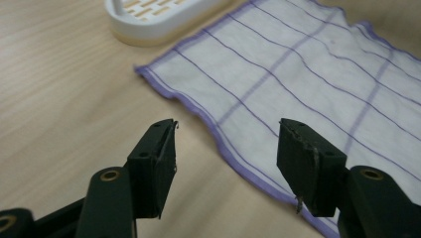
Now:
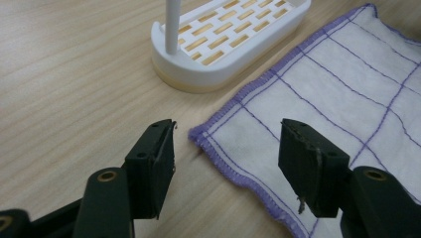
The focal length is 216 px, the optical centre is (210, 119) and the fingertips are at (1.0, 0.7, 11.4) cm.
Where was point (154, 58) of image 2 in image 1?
[110, 24]
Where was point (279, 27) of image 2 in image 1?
out of view
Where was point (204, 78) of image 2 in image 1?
[145, 32]
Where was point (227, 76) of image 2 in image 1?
[166, 32]
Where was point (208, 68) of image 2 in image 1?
[147, 23]
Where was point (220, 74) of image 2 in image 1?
[159, 29]
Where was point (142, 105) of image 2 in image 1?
[101, 55]
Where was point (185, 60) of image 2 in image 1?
[129, 18]
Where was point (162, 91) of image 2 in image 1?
[117, 47]
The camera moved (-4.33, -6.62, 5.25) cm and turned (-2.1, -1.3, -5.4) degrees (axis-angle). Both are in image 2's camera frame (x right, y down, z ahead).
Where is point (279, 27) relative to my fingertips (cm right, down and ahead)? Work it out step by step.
In image 1: out of view, so can't triangulate
Depth by eye ≈ 17.2 cm
Right of the camera = (x − centre x) × depth ÷ focal length = (279 − 210) × 17.2 ÷ 216 = 5.5 cm
Down from the camera = (y − centre y) × depth ÷ focal length = (27 − 119) × 17.2 ÷ 216 = -7.3 cm
Offset = (right, down, depth) − fingertips = (5.5, -7.3, 17.2) − (1.0, 0.7, 11.4) = (4.5, -8.0, 5.8) cm
Would the fingertips close on that exact spot? no
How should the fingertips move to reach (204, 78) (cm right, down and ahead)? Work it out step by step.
In image 1: (145, 32)
Lens distortion: small
Without the rotation = (145, 32) rotated by (2.1, 1.3, 5.4) degrees = (158, 18)
Shift in y = 18 − 78 = -60 px
Pixels from centre = 18 − 119 = -101 px
Depth = (focal length × move down − pixels from centre × move ahead) ÷ shift = (216 × (-6.62) − (-101) × 5.25) ÷ (-60) = (-1429.92 − (-530.25)) ÷ (-60) = -899.67 ÷ (-60) = 15.0 cm
Right of the camera = (x − centre x) × depth ÷ focal length = (204 − 210) × 15.0 ÷ 216 = -0.4 cm
Down from the camera = (y − centre y) × depth ÷ focal length = (78 − 119) × 15.0 ÷ 216 = -2.8 cm
Offset = (right, down, depth) − fingertips = (-0.4, -2.8, 15.0) − (1.0, 0.7, 11.4) = (-1.4, -3.5, 3.6) cm
Would the fingertips close on that exact spot? no
